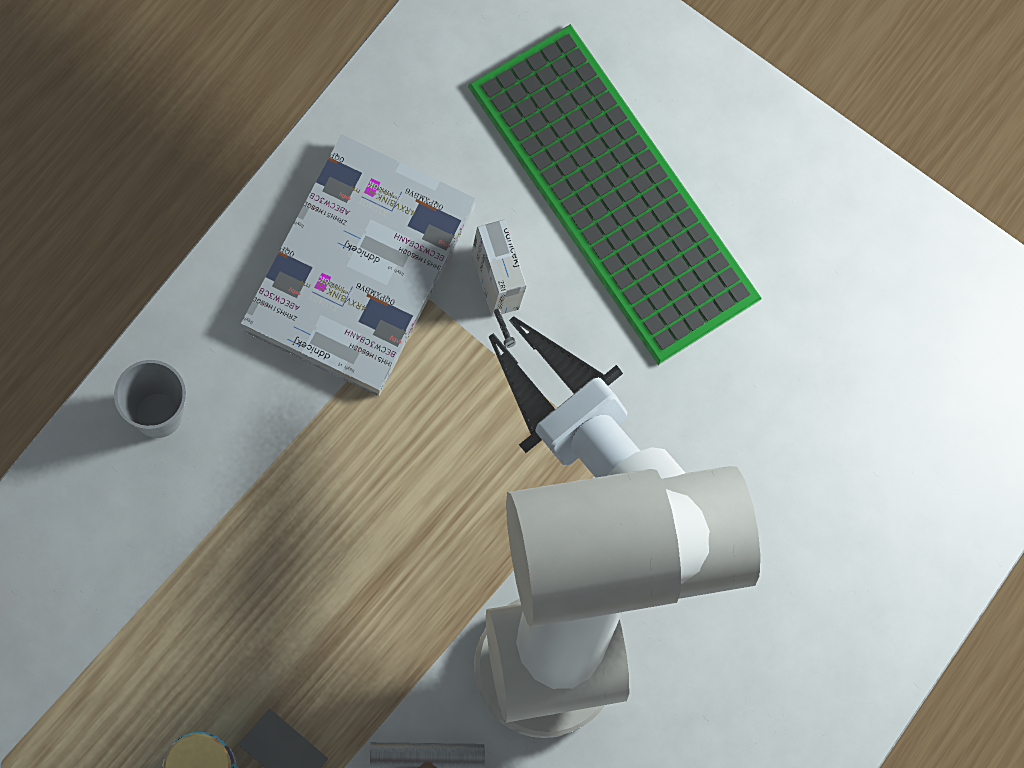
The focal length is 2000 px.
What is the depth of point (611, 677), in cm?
181.5
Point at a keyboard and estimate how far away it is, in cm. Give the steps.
Location: (614, 194)
Endpoints: (520, 54), (709, 331)
Span in pixels = √((709 − 520)² + (331 − 54)²) = 335 px
Physical span ≈ 35.6 cm
Distance from the camera = focal length × physical span ÷ span in pixels = 2000 × 35.6 ÷ 335 = 212.5 cm
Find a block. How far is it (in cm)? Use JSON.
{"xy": [280, 745], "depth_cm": 191.4}
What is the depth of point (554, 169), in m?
2.08
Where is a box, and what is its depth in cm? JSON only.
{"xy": [498, 267], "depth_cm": 197.3}
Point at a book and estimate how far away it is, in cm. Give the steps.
Location: (359, 265)
Endpoints: (308, 362), (407, 166)
Span in pixels = √((407 − 308)² + (362 − 166)²) = 220 px
Physical span ≈ 23.0 cm
Distance from the camera = focal length × physical span ÷ span in pixels = 2000 × 23.0 ÷ 220 = 209.1 cm
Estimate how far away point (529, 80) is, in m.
2.10
